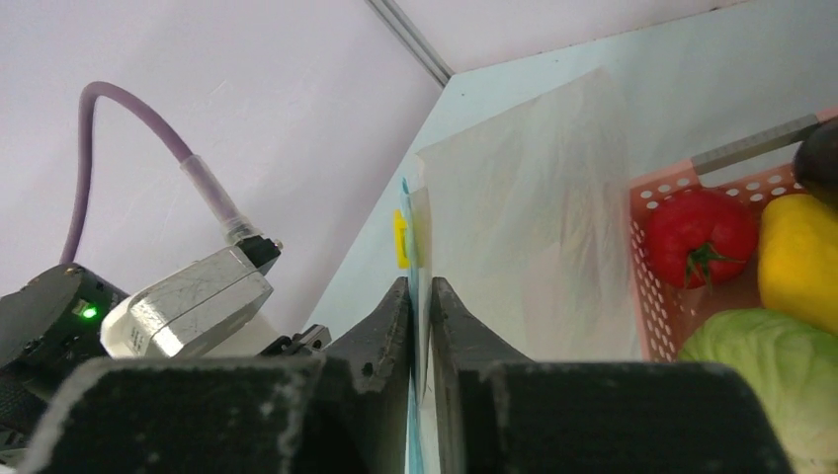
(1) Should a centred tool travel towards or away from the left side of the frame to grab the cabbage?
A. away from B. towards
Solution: A. away from
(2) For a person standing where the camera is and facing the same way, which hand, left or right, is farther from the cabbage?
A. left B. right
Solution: A. left
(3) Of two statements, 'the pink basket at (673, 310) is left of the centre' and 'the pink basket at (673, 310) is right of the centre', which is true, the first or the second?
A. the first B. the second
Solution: B. the second
